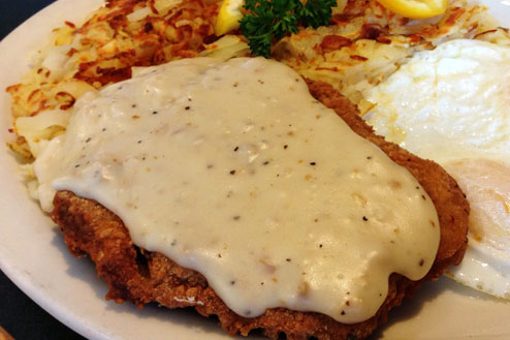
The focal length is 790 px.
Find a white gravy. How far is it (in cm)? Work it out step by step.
Pixel: (248, 185)
Endpoints: (71, 117), (431, 259)
Size in the image = √((431 - 71)² + (259 - 117)²) = 387 px
Real size ≈ 12.2 cm
Depth = focal length · real size / size in the image = 790 · 12.2 / 387 = 24.9 cm
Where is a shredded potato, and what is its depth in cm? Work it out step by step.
Pixel: (192, 35)
Endpoints: (6, 89), (493, 19)
Size in the image = √((493 - 6)² + (89 - 19)²) = 492 px
Real size ≈ 20.4 cm
Depth = focal length · real size / size in the image = 790 · 20.4 / 492 = 32.8 cm
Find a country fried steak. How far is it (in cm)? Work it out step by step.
Pixel: (194, 288)
Endpoints: (73, 254), (467, 226)
Size in the image = √((467 - 73)² + (254 - 226)²) = 395 px
Real size ≈ 12.1 cm
Depth = focal length · real size / size in the image = 790 · 12.1 / 395 = 24.2 cm
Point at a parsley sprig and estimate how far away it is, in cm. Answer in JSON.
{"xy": [280, 5], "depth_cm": 32.0}
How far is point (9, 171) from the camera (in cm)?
28.0
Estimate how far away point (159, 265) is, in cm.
24.1
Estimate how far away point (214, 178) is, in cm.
25.0
